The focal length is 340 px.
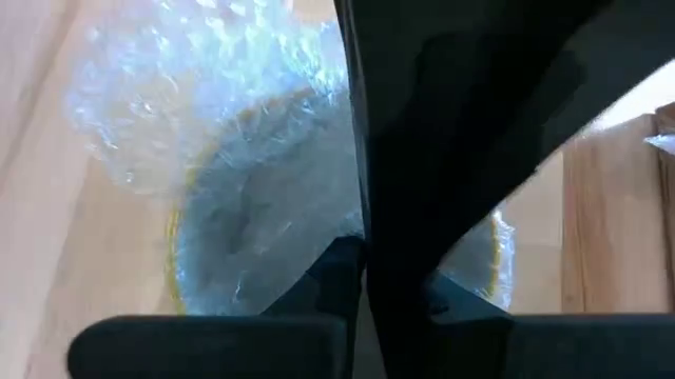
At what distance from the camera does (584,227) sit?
0.164 meters

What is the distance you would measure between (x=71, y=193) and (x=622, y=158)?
0.856 feet

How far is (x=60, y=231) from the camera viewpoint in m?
0.143

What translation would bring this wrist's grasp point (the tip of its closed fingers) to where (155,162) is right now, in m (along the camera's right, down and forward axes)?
(-0.091, -0.031, 0.041)

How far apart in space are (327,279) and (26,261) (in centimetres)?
14.6

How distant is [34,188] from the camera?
0.144 meters

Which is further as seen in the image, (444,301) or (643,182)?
(643,182)

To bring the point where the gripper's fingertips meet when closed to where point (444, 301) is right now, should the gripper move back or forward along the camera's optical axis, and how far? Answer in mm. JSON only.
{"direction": "back", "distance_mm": 47}

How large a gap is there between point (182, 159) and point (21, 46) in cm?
8.8

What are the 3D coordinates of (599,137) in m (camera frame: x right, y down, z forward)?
(0.133, -0.027, 0.172)

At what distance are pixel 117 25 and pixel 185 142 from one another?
2.51 inches

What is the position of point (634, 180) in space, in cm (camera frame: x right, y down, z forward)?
(15.0, -0.5, 17.1)

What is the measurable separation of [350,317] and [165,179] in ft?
0.397

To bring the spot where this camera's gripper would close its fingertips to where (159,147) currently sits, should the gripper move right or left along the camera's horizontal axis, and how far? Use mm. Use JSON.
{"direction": "left", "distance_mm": 90}

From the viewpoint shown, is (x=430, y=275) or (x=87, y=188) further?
(x=87, y=188)

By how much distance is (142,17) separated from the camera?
0.516ft

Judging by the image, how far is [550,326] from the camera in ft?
0.117

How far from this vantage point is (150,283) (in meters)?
0.144

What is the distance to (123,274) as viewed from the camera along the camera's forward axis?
14.4 centimetres

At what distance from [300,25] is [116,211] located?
0.118m

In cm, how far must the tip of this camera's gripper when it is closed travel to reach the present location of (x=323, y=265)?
3.4

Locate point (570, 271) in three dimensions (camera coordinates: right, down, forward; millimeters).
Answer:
(111, 38, 162)

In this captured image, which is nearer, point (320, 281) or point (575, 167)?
point (320, 281)

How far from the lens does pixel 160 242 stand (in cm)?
14.6

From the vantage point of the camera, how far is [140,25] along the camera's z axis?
0.157 m
